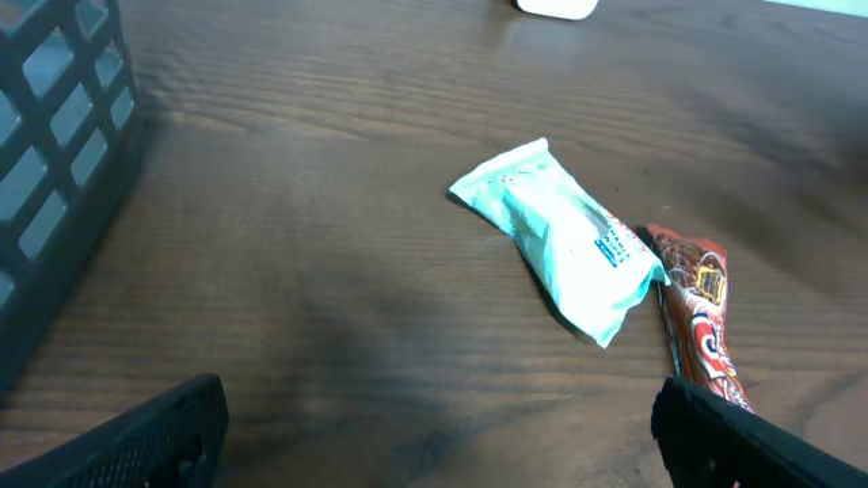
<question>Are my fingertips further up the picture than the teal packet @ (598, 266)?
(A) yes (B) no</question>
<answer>B</answer>
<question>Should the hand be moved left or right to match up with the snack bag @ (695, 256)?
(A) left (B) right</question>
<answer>B</answer>
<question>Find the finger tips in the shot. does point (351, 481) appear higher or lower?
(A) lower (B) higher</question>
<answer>A</answer>
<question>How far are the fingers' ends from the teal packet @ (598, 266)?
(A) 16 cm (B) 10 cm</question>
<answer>A</answer>
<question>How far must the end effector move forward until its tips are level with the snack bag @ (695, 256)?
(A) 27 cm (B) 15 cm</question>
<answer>B</answer>
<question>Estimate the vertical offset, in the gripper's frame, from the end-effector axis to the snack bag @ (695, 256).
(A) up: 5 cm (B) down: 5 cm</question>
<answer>B</answer>
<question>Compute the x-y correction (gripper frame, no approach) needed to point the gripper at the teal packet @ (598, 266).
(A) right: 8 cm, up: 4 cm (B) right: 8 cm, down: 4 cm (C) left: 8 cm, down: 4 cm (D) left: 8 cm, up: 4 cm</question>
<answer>B</answer>
